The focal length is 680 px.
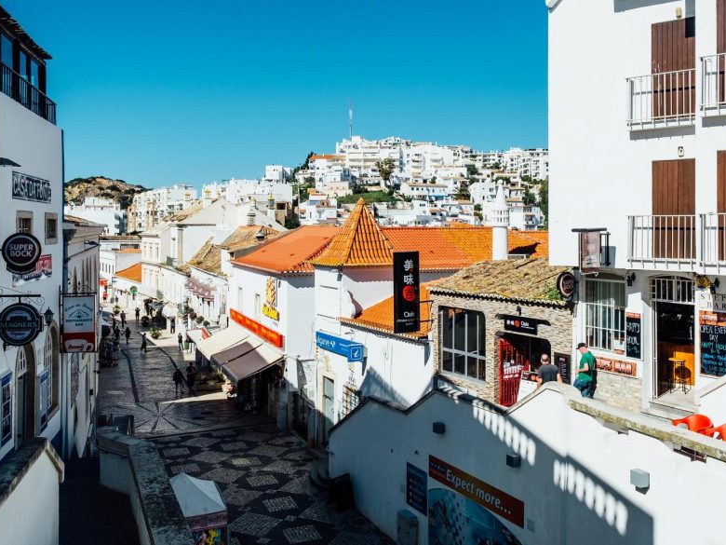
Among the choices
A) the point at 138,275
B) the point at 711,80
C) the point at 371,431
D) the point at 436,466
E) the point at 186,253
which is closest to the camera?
the point at 711,80

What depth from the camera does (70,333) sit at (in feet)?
52.3

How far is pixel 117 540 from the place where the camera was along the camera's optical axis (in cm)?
984

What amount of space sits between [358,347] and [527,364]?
6803 mm

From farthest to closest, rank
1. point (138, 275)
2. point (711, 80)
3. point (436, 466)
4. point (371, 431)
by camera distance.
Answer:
point (138, 275)
point (371, 431)
point (436, 466)
point (711, 80)

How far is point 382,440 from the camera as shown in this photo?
19154mm

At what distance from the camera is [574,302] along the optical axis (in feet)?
53.0

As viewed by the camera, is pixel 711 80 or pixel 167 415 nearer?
pixel 711 80

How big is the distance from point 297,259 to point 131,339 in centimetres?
2973

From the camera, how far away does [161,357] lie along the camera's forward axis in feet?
153

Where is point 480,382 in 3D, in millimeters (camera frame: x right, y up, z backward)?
(3213, -3001, -18632)

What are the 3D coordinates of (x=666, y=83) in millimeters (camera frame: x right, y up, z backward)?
(6305, 3920, -14148)

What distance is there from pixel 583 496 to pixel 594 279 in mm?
5635

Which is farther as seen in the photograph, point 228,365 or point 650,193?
point 228,365

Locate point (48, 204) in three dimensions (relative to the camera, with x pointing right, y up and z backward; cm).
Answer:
(-706, 152, -1535)

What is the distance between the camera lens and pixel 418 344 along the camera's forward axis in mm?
20605

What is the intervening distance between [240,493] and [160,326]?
1695 inches

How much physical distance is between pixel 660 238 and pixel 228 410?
2317cm

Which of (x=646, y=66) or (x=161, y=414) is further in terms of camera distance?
(x=161, y=414)

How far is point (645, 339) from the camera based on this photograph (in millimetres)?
14859

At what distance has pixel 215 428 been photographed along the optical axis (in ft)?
95.1

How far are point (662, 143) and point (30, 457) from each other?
42.1 feet

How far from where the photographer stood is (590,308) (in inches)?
631
